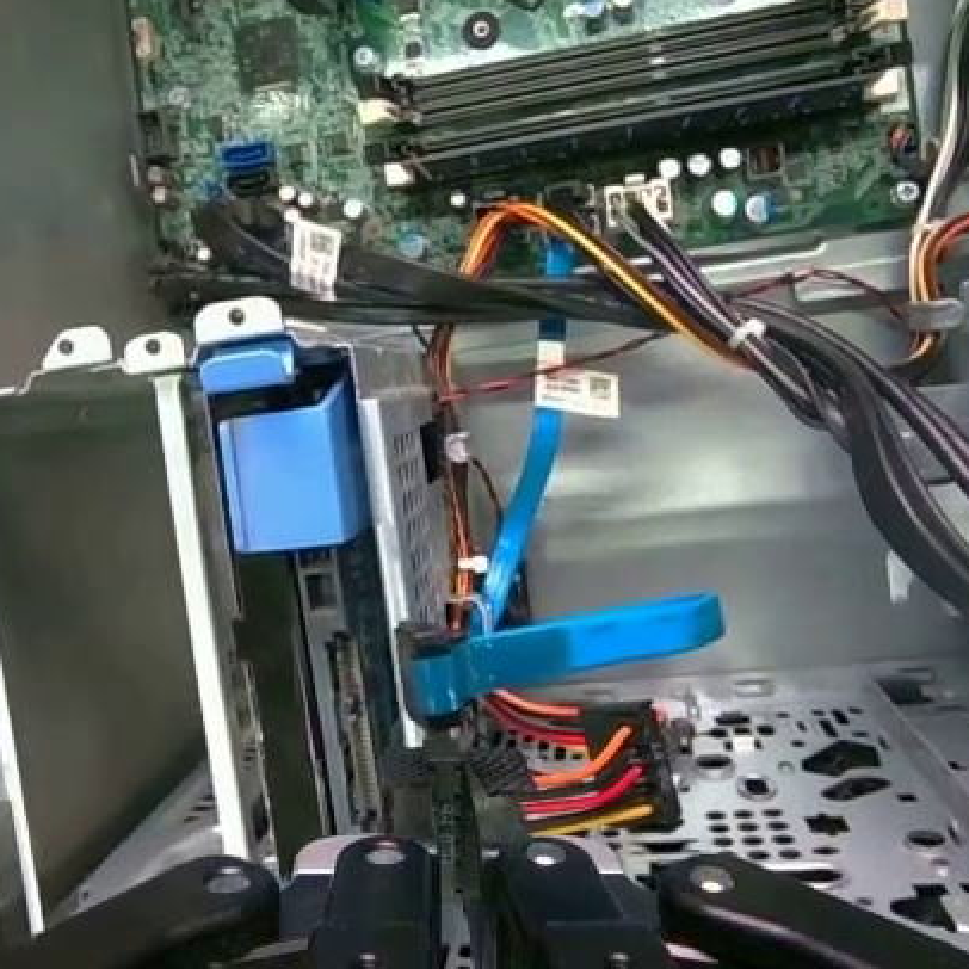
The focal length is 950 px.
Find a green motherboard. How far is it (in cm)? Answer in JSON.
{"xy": [710, 44], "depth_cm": 28.5}
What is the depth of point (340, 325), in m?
0.265
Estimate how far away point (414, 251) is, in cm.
30.6
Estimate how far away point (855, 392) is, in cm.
22.0
